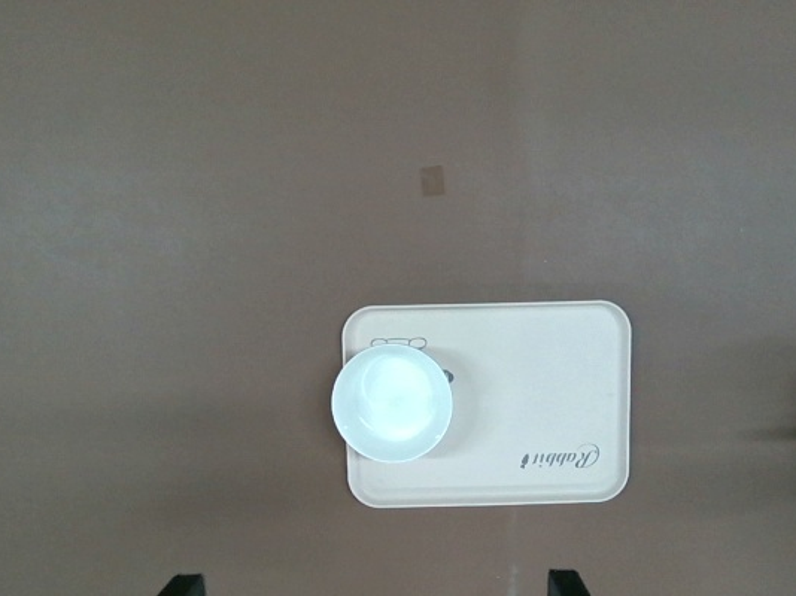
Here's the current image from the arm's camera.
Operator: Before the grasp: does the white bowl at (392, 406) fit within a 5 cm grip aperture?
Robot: no
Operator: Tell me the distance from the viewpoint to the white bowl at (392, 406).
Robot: Estimated at 60.9 cm.
